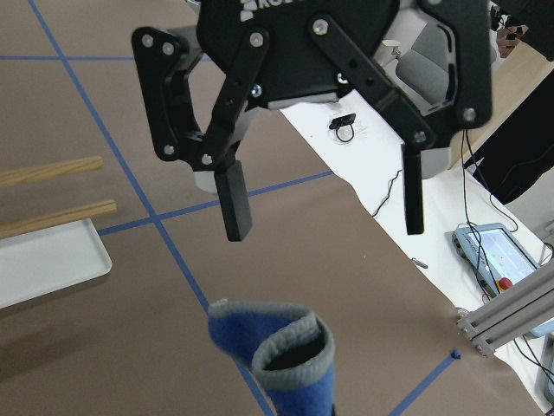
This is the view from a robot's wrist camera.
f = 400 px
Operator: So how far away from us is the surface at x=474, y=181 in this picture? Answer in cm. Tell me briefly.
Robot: Depth: 129.3 centimeters.
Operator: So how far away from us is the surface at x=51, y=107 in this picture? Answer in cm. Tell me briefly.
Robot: Depth: 66.0 centimeters.
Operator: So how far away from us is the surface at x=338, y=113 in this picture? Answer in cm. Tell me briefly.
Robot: Depth: 120.0 centimeters.
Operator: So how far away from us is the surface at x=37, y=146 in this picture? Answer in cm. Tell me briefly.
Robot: Depth: 59.6 centimeters.
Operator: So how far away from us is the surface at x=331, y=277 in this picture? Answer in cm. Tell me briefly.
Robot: Depth: 64.5 centimeters.
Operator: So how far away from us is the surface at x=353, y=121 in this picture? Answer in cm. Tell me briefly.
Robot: Depth: 117.1 centimeters.
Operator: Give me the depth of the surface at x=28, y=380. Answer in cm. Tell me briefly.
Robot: It's 39.9 centimeters away.
